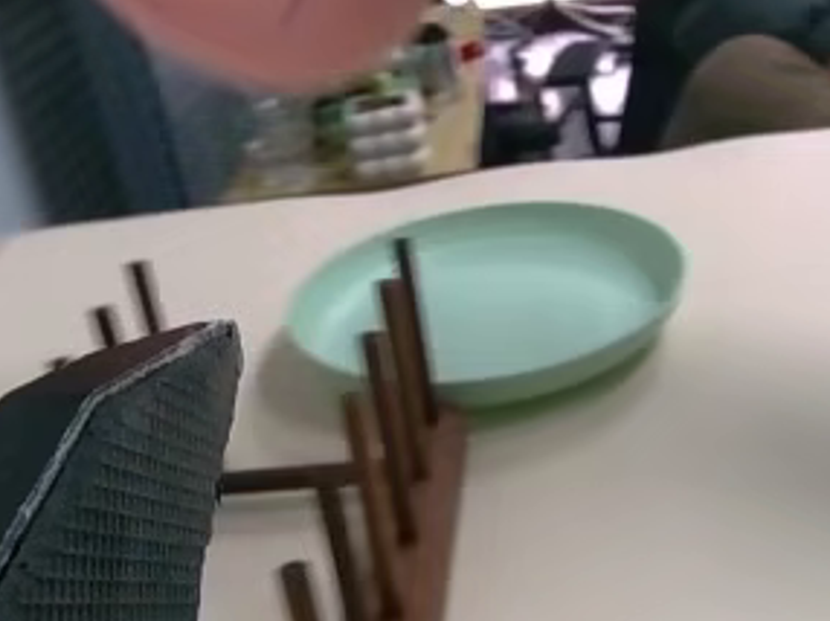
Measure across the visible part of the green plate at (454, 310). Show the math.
Actual size ≈ 18.3 cm
Edges: (288, 331), (679, 282)
Size in pixels = √((679 − 288)² + (331 − 282)²) = 394 px
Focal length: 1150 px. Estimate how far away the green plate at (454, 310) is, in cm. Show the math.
Distance = focal length × actual size / size in pixels = 1150 × 18.3 / 394 = 53.4 cm
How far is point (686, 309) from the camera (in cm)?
53.7
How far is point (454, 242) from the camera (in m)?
0.636
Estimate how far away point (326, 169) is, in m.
1.078
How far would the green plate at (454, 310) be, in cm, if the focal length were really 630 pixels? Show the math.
Distance = focal length × actual size / size in pixels = 630 × 18.3 / 394 = 29.3 cm
